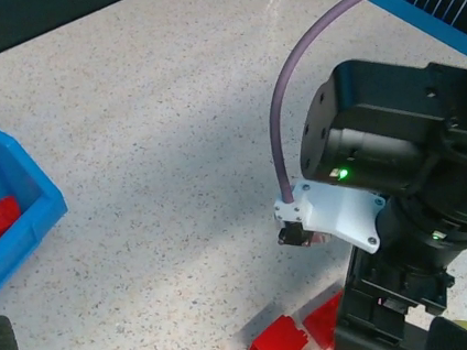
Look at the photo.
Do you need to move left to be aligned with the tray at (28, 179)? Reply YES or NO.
YES
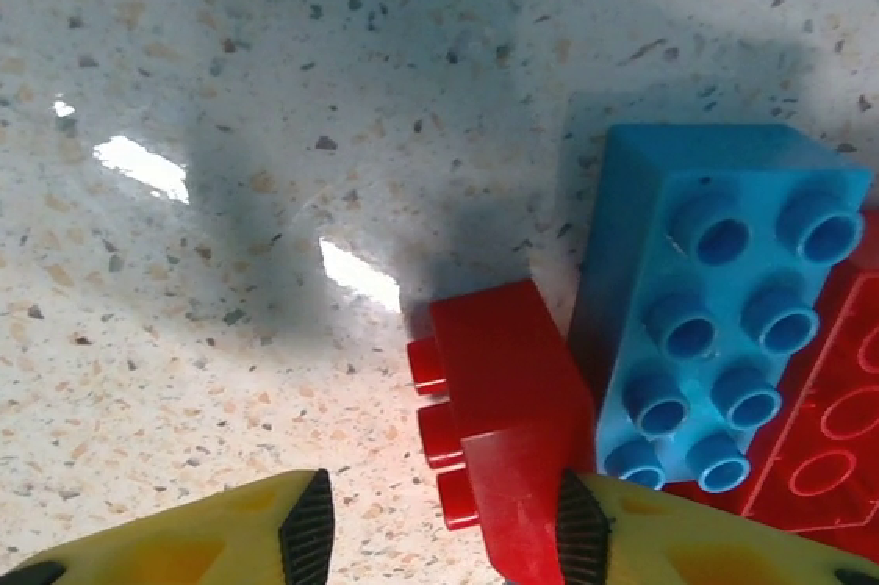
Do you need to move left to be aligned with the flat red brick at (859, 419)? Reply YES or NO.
NO
